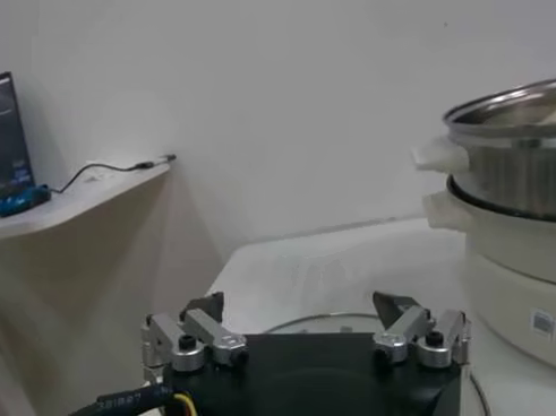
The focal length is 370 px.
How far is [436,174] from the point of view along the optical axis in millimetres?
681

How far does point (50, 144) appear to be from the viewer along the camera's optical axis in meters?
0.816

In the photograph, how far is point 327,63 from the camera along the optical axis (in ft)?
2.147

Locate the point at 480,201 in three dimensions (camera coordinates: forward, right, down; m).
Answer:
(0.326, 0.179, -0.005)

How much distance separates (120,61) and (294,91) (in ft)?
1.148

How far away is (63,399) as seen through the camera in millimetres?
1051

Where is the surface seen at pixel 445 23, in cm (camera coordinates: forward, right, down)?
(59.7, 27.0, -29.8)

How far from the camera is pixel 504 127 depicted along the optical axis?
0.275 meters

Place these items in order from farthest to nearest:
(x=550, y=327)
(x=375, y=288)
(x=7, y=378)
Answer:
1. (x=7, y=378)
2. (x=375, y=288)
3. (x=550, y=327)

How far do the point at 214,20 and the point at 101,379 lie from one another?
0.937 meters

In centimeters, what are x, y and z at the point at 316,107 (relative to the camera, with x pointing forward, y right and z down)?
(68.3, 7.0, -18.3)

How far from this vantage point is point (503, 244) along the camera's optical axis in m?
0.317

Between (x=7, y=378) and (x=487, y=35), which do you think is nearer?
(x=487, y=35)

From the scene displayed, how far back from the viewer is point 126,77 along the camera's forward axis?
0.735 m

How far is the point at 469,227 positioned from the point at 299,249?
1.251ft

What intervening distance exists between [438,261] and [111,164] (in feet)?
2.206

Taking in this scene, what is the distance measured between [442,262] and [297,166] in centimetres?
32.1

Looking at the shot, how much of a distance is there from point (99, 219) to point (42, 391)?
2.006 feet

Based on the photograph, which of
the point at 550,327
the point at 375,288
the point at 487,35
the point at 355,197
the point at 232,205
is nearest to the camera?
the point at 550,327

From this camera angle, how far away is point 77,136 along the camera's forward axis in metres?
0.797

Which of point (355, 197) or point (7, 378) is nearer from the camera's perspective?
point (355, 197)

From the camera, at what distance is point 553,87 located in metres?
0.433

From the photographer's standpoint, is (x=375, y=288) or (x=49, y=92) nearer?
(x=375, y=288)
